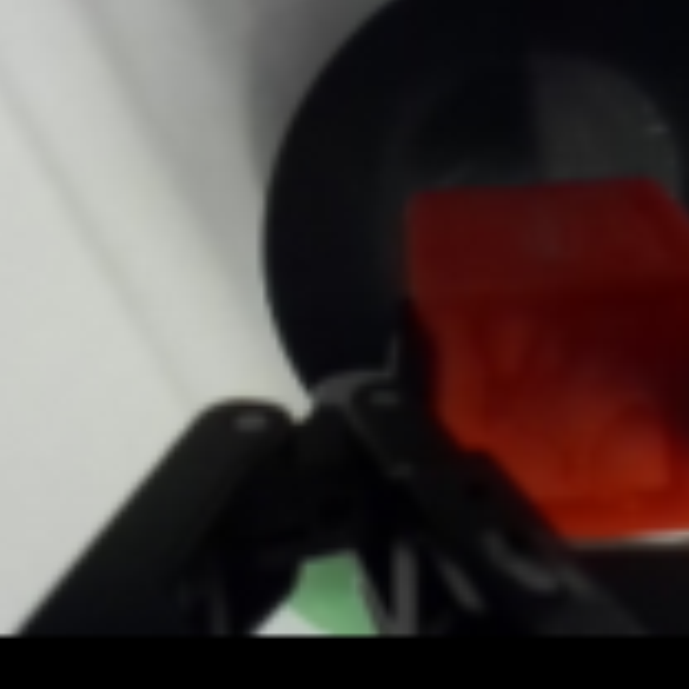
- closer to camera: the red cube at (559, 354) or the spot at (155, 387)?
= red cube at (559, 354)
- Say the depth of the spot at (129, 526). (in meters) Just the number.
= 0.096
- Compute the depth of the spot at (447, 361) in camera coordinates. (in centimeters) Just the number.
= 13.7
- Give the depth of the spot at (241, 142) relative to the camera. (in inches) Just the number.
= 10.7
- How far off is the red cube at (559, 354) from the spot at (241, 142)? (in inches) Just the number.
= 6.7
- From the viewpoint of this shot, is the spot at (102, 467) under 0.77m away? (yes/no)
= yes
